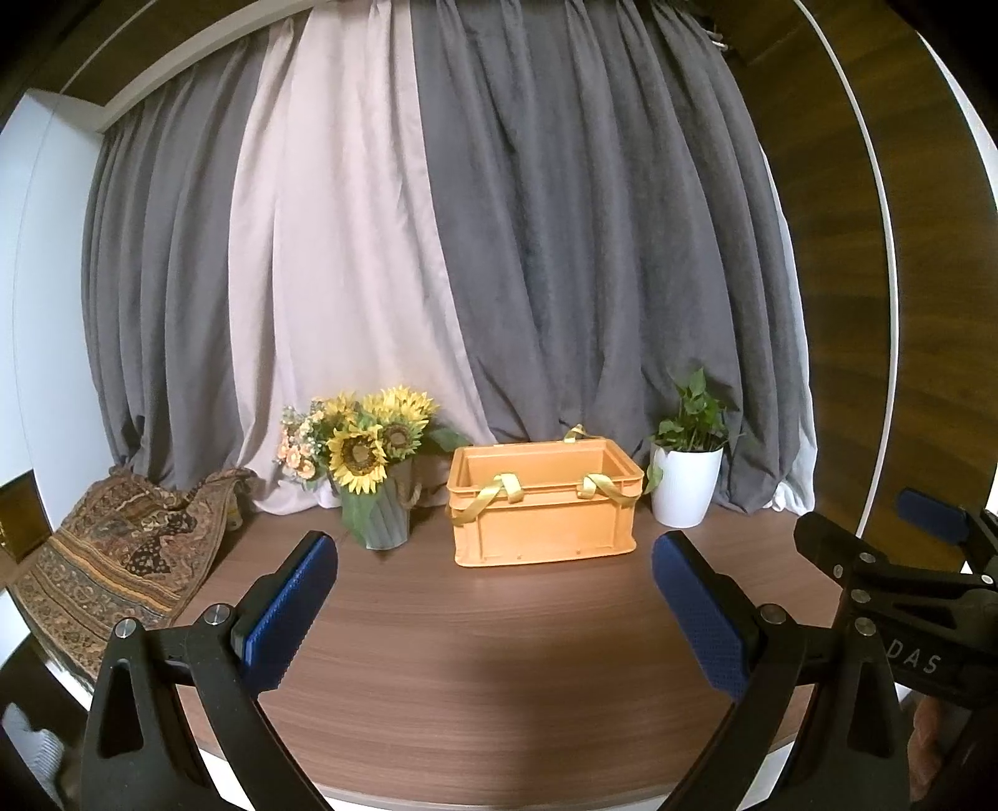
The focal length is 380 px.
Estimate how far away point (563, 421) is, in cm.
75.9
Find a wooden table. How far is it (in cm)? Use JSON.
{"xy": [486, 655], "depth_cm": 40.0}
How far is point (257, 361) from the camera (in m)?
0.676
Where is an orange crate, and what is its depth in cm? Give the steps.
Location: (544, 507)
Edge pixels: (449, 508), (642, 488)
Size in the image = √((642 − 449)² + (508 − 488)²) = 194 px
Actual size ≈ 28.6 cm
Distance = focal length × actual size / size in the image = 380 × 28.6 / 194 = 56.0 cm
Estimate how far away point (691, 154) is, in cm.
55.2
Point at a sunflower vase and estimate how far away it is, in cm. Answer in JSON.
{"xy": [374, 474], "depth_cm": 51.4}
